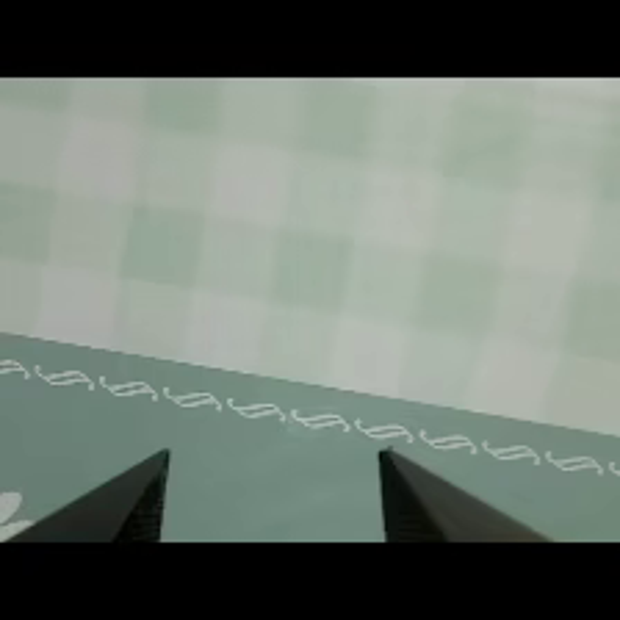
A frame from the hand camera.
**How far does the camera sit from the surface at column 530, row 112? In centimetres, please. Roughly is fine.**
34

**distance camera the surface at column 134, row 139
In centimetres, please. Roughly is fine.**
34

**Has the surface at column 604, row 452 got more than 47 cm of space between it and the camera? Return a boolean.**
False

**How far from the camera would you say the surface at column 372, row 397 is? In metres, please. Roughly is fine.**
0.35

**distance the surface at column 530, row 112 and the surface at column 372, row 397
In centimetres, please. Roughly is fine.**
17

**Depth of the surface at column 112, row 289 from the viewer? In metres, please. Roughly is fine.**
0.34

